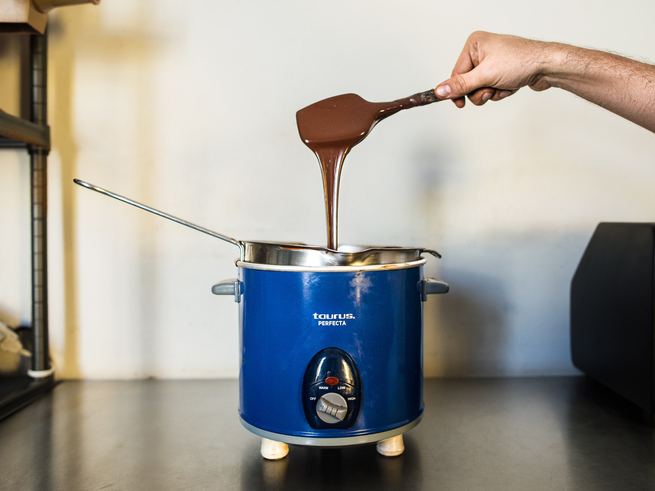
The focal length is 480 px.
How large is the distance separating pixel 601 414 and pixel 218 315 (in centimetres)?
92

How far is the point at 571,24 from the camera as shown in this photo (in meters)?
1.26

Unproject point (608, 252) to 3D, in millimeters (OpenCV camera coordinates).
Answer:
(647, 15, 1107)

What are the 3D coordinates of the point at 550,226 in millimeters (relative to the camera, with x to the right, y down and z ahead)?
(596, -50, 1283)

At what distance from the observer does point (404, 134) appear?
4.10ft

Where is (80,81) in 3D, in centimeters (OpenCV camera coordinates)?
(-63, -42, 122)

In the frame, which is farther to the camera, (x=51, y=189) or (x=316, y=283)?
(x=51, y=189)

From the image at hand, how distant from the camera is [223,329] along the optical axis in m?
1.25

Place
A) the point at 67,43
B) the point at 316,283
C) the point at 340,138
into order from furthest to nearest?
the point at 67,43 → the point at 340,138 → the point at 316,283

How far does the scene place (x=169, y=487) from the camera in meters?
0.73

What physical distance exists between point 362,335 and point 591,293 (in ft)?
2.28

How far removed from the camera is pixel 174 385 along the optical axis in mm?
1209

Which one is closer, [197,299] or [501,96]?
[501,96]

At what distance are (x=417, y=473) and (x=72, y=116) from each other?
1.15m

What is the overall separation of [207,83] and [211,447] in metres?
0.86

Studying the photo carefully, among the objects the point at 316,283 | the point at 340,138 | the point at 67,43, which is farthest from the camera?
the point at 67,43

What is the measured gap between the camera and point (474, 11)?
124 cm

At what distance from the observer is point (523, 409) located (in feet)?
3.48

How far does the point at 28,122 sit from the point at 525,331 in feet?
4.37

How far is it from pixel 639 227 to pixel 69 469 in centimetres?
117

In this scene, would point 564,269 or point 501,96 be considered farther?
point 564,269

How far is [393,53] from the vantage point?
1.24m

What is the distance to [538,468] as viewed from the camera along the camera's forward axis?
0.80 meters
